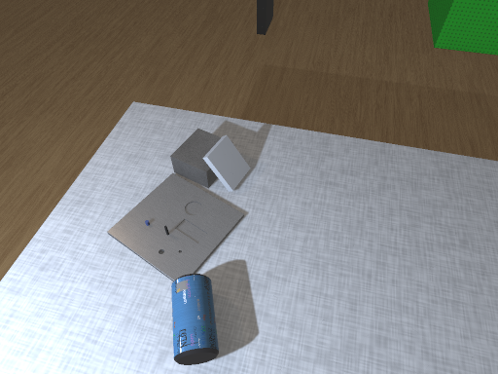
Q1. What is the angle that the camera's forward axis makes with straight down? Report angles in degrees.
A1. 39

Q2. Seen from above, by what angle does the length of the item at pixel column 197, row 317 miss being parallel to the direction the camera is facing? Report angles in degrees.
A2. 9

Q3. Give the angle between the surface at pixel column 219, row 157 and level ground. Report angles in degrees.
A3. 51

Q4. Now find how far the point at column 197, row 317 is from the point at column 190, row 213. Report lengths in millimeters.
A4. 241

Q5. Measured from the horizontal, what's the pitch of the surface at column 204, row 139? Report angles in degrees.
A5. 0

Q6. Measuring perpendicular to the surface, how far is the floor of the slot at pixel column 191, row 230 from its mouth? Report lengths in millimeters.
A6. 3

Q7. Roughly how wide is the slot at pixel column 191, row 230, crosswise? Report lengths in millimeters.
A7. 28

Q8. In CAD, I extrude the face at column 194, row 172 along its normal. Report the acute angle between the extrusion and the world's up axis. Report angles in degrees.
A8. 89

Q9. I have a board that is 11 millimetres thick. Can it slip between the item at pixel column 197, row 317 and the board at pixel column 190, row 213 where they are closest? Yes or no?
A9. no

